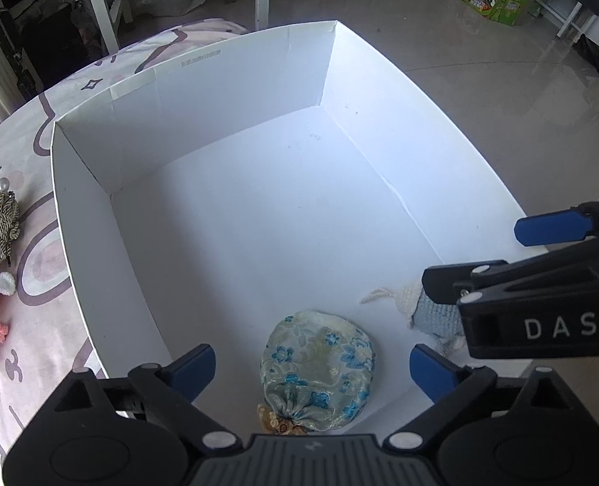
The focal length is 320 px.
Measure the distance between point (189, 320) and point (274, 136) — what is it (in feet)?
0.675

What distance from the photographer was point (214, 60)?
0.231 meters

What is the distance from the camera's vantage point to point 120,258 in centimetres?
23.6

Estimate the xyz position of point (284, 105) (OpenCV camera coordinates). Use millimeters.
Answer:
(-18, -153, 327)

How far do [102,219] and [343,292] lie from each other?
21.8 cm

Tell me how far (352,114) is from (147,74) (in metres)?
0.205

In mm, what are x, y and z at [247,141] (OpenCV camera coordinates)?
(-55, -108, 322)

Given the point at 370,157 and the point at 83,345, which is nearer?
the point at 83,345

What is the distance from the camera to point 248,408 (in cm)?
22.2

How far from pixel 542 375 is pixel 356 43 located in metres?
0.287

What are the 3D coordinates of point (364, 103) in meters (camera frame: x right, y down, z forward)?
(0.062, -0.139, 0.286)

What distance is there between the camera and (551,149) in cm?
65.2

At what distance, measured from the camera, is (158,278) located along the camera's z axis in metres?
0.258

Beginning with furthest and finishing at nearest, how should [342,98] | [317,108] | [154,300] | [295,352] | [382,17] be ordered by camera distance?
[382,17] > [317,108] > [342,98] > [154,300] > [295,352]

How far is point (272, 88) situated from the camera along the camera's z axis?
0.296 meters

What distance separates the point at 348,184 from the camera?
311 millimetres

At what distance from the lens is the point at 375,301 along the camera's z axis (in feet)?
0.871

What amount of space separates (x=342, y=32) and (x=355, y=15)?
0.763 meters

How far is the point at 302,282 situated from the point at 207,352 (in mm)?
144

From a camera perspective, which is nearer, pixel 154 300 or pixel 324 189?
pixel 154 300

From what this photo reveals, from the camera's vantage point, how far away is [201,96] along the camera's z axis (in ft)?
0.845

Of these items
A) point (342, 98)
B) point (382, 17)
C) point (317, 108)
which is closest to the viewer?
point (342, 98)

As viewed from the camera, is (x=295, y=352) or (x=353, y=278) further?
(x=353, y=278)
